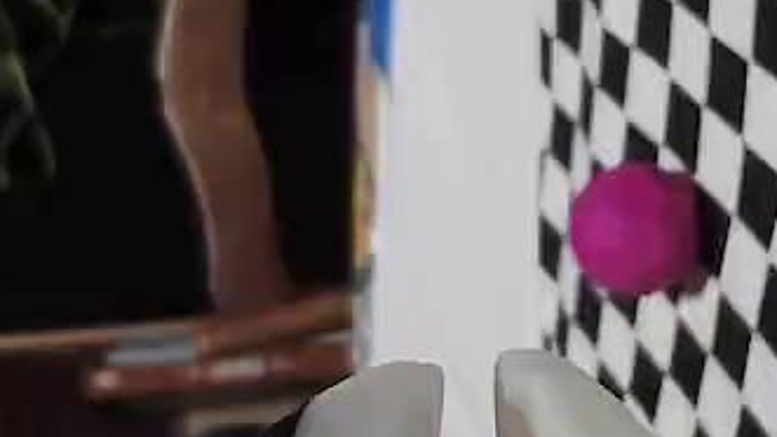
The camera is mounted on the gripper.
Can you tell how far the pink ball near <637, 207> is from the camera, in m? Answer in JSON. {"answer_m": 0.304}
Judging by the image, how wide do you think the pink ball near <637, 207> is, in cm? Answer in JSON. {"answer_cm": 3.1}
